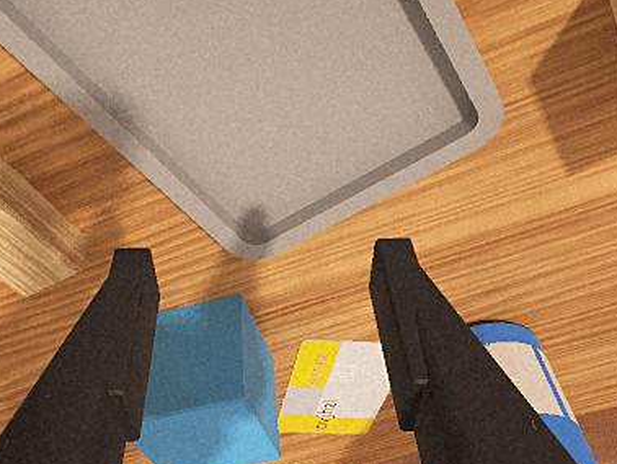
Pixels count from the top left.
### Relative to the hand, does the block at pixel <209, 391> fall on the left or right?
Left.

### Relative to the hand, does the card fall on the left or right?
Right.

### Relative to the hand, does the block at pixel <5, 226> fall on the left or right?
Left.

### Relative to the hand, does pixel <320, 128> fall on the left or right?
Right.

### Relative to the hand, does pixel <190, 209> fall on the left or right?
Left.

